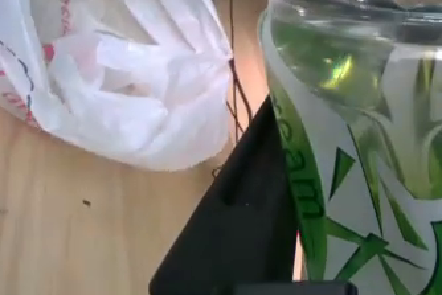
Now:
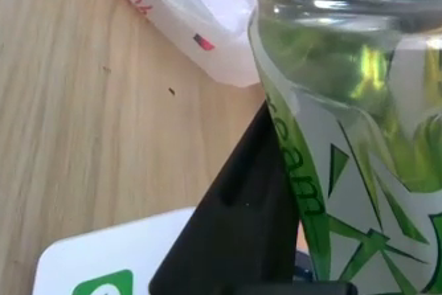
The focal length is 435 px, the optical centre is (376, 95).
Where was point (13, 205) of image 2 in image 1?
out of view
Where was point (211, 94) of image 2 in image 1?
[137, 188]
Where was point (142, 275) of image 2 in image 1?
out of view
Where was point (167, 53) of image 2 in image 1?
[81, 164]
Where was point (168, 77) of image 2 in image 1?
[82, 190]
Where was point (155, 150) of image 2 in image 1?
[62, 277]
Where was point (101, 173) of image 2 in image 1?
out of view
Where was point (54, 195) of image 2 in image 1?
out of view
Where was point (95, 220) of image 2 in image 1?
out of view
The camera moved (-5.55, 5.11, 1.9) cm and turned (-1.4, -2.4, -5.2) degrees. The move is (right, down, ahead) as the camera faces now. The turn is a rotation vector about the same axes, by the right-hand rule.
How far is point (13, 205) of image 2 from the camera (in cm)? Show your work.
Same point in image 1: out of view, so can't triangulate
Depth ≈ 14.3 cm
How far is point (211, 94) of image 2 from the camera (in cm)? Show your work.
Same point in image 1: (137, 188)
Lens distortion: small
With the camera's turn undone = (137, 188) rotated by (1.4, 2.4, 5.2) degrees = (154, 154)
Disparity in y = 154 - 94 = 60 px
Pixels from centre = 154 - 95 = 59 px
Depth = (focal length · move down - pixels from centre · move ahead) / disparity = (435 · 5.11 - 59 · 1.9) / 60 = (2222.85 - 112.1) / 60 = 2110.75 / 60 = 35.2 cm
